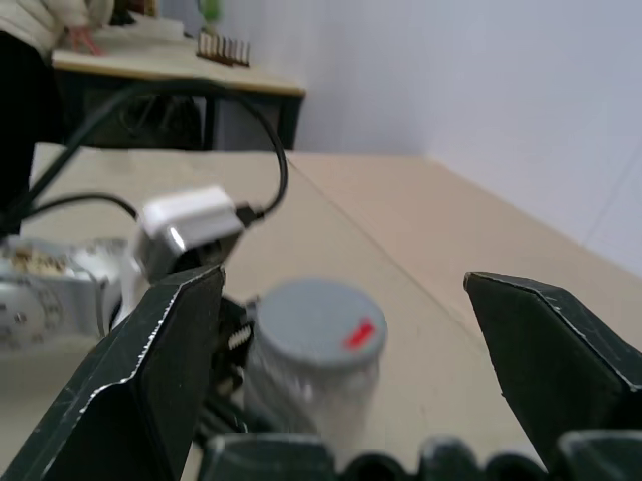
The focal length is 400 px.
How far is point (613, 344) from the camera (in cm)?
6.3
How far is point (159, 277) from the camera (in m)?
0.179
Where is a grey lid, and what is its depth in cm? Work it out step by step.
Position in the image: (319, 323)
Endpoints: (257, 323), (385, 323)
Span in the image = 385 − 257 = 128 px
True span ≈ 5.1 cm
Distance from the camera = focal length × true span ÷ span in the image = 400 × 5.1 ÷ 128 = 15.9 cm
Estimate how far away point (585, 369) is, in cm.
6.3
